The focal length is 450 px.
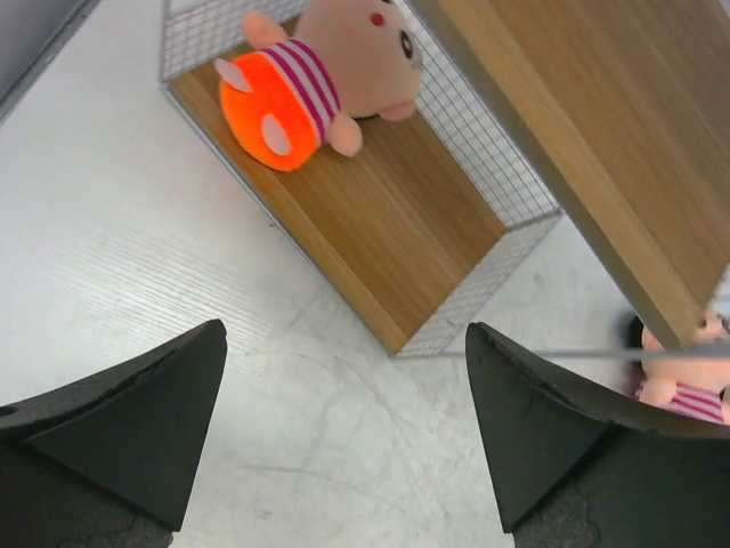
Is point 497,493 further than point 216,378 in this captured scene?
No

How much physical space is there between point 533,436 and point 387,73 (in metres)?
0.305

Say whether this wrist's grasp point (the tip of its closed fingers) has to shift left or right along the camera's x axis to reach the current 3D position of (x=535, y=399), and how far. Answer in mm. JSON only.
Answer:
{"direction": "right", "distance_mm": 40}

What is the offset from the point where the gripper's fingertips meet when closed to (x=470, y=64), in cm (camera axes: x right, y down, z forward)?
(4.4, -9.5, 1.3)

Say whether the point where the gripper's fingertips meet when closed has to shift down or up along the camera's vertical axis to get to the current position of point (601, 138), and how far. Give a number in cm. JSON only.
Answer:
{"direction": "up", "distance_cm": 7.3}

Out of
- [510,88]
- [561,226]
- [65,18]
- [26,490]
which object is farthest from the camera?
[561,226]

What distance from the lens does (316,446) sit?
0.360 meters

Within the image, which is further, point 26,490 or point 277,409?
point 277,409

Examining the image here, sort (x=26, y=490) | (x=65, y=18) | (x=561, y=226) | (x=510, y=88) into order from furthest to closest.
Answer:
(x=561, y=226)
(x=65, y=18)
(x=510, y=88)
(x=26, y=490)

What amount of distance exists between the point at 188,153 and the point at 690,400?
21.42 inches

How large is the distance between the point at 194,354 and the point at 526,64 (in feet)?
0.507

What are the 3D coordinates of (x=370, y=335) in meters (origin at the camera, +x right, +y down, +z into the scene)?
(0.007, 0.049, 0.397)

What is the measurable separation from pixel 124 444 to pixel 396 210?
1.150 ft

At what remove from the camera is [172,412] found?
0.108 metres

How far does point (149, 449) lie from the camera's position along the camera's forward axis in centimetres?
9.8

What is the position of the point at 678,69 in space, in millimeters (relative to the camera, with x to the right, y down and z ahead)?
(151, -100, 212)

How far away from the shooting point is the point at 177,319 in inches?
13.10

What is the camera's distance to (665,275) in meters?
0.177

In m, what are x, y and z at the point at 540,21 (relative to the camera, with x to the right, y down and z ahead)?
(0.070, -0.102, 0.176)

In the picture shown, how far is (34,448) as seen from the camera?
64mm

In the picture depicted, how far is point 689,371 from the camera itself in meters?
0.463

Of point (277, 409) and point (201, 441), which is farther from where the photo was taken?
point (277, 409)

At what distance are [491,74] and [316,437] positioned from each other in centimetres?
29.7

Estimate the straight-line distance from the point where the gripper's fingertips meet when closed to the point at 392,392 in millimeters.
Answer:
262

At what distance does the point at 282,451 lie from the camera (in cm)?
34.9

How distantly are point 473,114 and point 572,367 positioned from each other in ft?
0.949

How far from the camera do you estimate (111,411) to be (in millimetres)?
82
